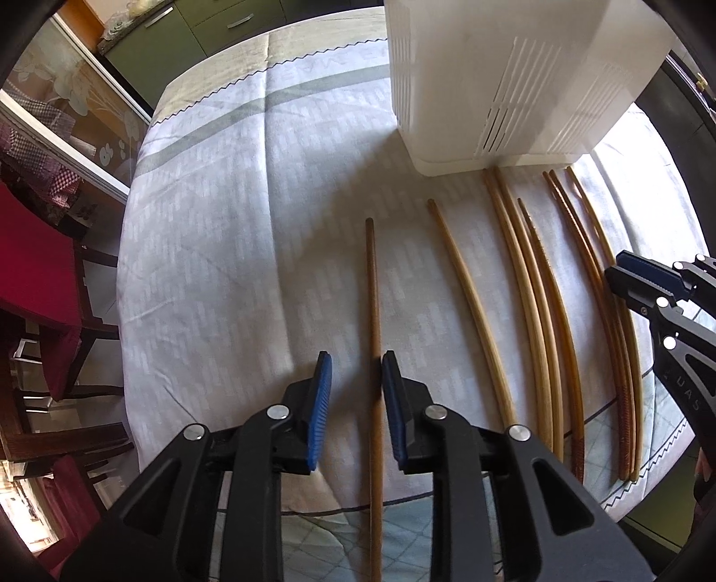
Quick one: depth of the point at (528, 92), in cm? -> 7.5 cm.
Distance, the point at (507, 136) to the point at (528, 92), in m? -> 0.033 m.
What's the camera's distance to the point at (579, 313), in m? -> 0.120 m.
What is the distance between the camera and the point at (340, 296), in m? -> 0.138 m.
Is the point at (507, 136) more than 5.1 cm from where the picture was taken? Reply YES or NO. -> YES.
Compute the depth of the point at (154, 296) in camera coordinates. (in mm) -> 153 mm.
